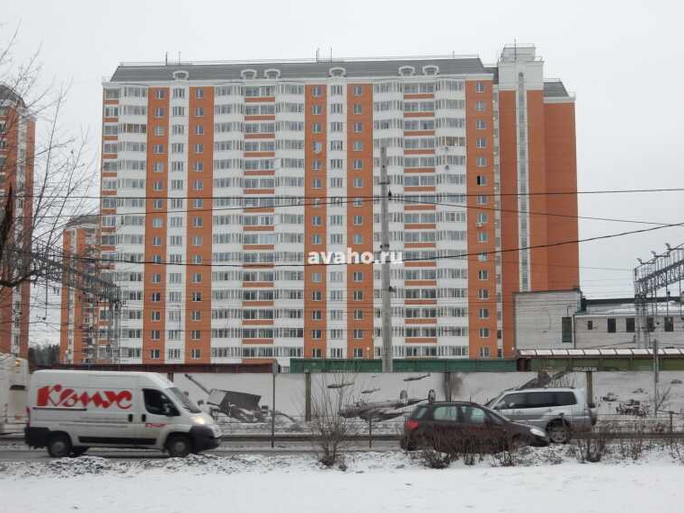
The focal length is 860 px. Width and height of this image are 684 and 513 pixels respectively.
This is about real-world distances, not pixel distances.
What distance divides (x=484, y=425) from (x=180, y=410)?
25.0 ft

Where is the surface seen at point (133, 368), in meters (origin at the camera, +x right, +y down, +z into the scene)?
(-11.00, 5.93, 45.58)

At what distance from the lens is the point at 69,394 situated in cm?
2159

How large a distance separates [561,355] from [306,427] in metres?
15.0

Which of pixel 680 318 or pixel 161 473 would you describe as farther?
pixel 680 318

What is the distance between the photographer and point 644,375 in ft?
117

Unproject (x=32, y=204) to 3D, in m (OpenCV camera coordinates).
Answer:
(-7.14, -1.20, 19.99)

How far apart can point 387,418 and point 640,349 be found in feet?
52.1

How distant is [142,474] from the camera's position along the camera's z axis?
15355mm

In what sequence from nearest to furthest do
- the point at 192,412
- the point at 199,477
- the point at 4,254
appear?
the point at 199,477
the point at 4,254
the point at 192,412

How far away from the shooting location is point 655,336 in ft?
226

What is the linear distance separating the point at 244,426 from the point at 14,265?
55.8 ft

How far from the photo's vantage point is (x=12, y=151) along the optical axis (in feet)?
61.2

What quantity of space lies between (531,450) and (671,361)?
27489mm

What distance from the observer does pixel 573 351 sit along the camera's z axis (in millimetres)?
42792

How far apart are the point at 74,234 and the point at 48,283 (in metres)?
1.42

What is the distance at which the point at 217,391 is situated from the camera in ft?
119

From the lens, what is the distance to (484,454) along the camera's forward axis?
54.4 ft

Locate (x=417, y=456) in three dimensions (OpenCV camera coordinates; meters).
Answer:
(1.48, 3.94, 16.87)

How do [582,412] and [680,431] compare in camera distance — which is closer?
[680,431]

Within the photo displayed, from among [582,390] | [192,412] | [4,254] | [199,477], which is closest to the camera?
[199,477]

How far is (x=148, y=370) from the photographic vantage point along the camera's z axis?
42.2 meters
